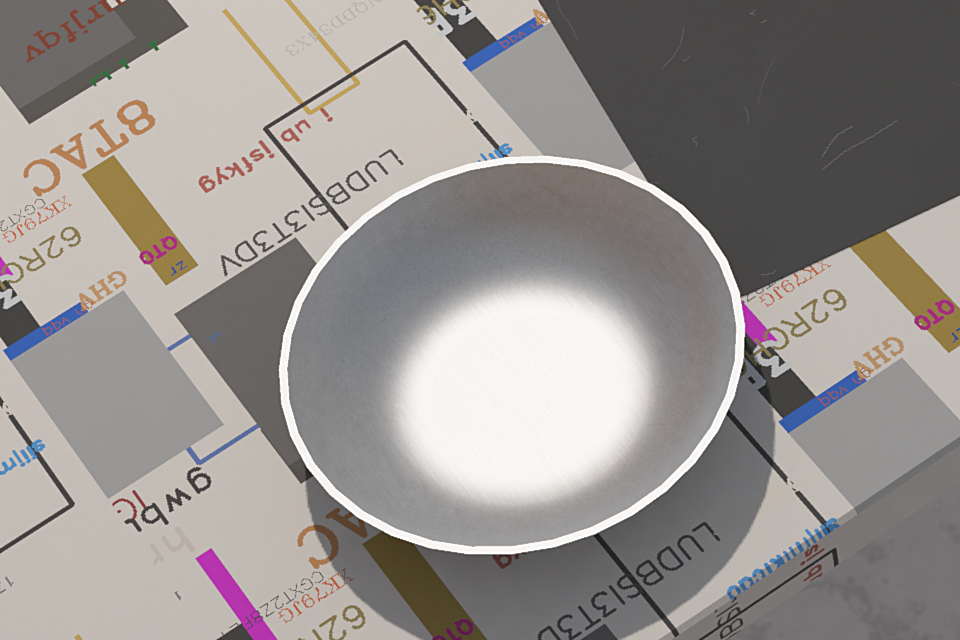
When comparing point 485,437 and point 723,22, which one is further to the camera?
point 723,22

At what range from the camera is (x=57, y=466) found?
129.1 cm

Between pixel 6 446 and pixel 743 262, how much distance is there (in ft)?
0.962

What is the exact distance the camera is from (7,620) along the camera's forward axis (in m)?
1.257

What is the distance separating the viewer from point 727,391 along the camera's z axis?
1.216m

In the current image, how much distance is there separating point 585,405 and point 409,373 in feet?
0.232

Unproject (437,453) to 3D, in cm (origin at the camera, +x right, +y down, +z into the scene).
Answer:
(-1.6, 5.0, 126.1)

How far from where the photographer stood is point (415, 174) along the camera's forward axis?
133.9cm

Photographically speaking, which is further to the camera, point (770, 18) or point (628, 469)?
point (770, 18)

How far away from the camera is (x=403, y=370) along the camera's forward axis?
1.283 metres

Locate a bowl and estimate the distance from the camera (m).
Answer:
(512, 355), 1.279 m

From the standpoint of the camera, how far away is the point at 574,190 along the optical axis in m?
1.287

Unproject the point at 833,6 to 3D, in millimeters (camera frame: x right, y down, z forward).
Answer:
(142, -126, 1349)

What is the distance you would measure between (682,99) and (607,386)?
13.7cm

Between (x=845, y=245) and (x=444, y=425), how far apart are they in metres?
0.169

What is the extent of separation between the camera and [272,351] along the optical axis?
130.4 centimetres

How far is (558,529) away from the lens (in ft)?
3.999

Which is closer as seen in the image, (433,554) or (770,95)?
(433,554)
